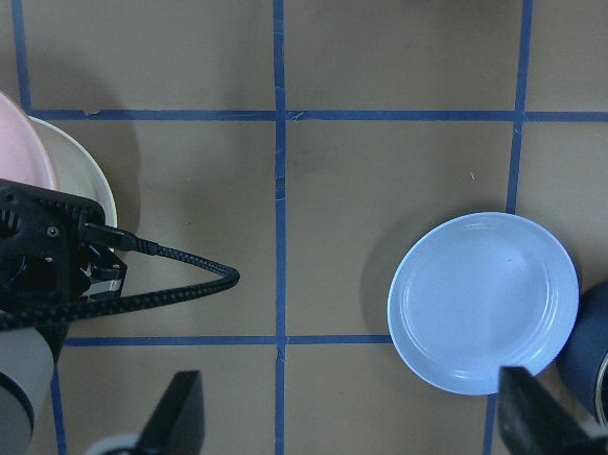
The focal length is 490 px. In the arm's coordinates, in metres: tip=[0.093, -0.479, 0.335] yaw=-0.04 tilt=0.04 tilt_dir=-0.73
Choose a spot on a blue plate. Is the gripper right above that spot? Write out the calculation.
Blue plate: pixel (484, 293)
Where the gripper would land: (313, 215)
Offset right in the picture ~ 0.181 m
Offset up in the picture ~ -0.090 m
Picture right, in the arm's axes = (cos(yaw), sin(yaw)) = (cos(-0.04), sin(-0.04)) = (0.999, -0.040)
Picture up, in the arm's axes = (-sin(yaw), cos(yaw)) = (0.040, 0.999)
Move = offset right * picture right + offset up * picture up = 0.181 * (0.999, -0.040) + (-0.090) * (0.040, 0.999) = (0.177, -0.097) m
Goal = tip + move = (0.093, -0.479) + (0.177, -0.097) = (0.270, -0.576) m
Length of the move = sqrt(0.177**2 + (-0.097)**2) = 0.202 m
Lined up (within 0.02 m)? 0.202 >= 0.02, so no
